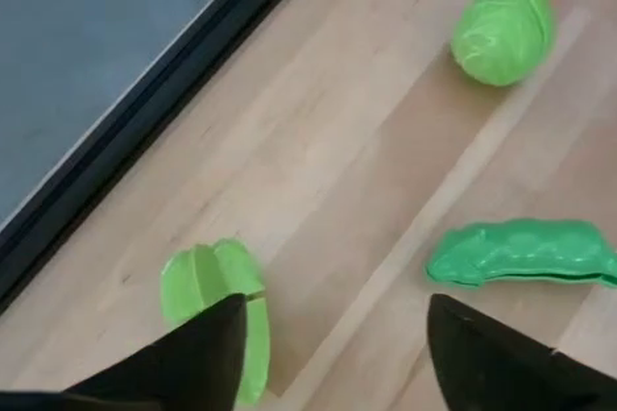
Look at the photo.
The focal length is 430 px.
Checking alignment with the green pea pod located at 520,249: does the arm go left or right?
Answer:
right
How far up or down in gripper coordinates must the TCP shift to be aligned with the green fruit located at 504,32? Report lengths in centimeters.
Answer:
up 8.2 cm
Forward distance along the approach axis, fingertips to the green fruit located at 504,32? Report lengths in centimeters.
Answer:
14.2 cm
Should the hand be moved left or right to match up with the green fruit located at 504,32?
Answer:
right
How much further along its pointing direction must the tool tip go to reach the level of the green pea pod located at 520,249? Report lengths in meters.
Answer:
0.088 m
